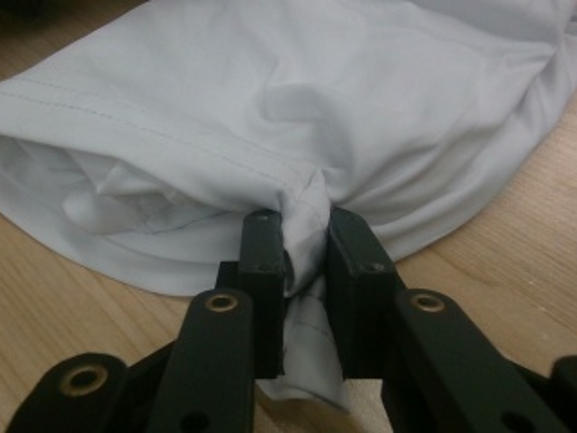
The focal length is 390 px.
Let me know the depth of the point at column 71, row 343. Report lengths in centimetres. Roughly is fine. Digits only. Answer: 10
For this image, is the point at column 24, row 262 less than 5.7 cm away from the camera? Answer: No.
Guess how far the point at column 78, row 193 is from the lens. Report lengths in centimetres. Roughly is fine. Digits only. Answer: 10
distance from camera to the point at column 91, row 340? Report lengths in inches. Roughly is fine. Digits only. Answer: 4
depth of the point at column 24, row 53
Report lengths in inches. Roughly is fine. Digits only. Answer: 6
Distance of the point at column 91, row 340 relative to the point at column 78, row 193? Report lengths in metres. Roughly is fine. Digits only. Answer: 0.04
